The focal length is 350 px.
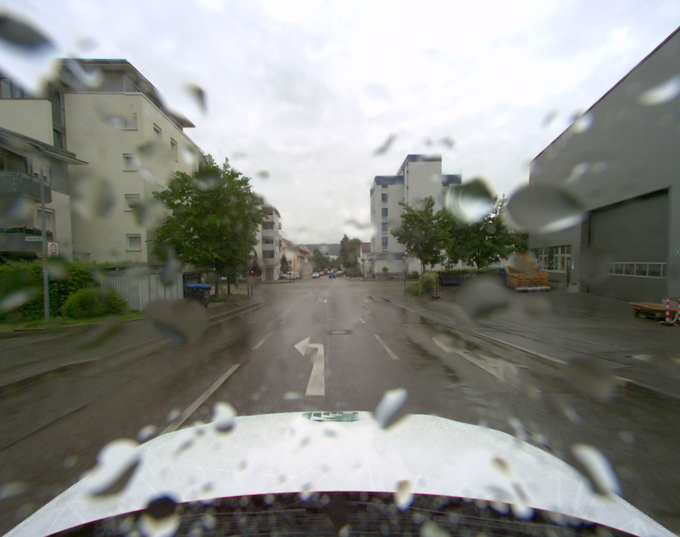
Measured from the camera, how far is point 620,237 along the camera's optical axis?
759 inches

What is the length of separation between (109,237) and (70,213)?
2908 millimetres

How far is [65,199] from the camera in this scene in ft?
70.4

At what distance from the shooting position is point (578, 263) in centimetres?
2334

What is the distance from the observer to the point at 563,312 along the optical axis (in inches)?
558

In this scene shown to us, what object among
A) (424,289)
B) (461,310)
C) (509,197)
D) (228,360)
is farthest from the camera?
(509,197)

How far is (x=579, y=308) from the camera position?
50.8 feet

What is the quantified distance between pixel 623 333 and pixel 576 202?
18.1m

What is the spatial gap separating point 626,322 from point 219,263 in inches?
859

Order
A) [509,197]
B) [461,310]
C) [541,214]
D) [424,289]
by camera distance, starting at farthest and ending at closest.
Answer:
[509,197], [541,214], [424,289], [461,310]

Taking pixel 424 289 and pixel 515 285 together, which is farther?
pixel 515 285

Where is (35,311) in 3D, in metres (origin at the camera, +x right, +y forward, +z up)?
(-12.52, 13.75, -1.76)

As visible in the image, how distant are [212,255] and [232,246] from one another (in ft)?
5.78

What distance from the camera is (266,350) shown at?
7.39 m

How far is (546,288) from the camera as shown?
2451 cm

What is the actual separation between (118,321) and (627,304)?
2131 centimetres

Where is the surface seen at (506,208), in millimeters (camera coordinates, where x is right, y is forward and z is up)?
(17465, 37877, 6215)

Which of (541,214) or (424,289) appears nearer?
(424,289)

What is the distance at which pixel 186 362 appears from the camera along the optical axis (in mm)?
6461

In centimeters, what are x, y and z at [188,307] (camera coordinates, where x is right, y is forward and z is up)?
(-819, 1834, -210)

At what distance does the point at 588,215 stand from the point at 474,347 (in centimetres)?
1974

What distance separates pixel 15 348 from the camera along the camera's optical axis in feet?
27.1

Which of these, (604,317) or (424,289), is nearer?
(604,317)
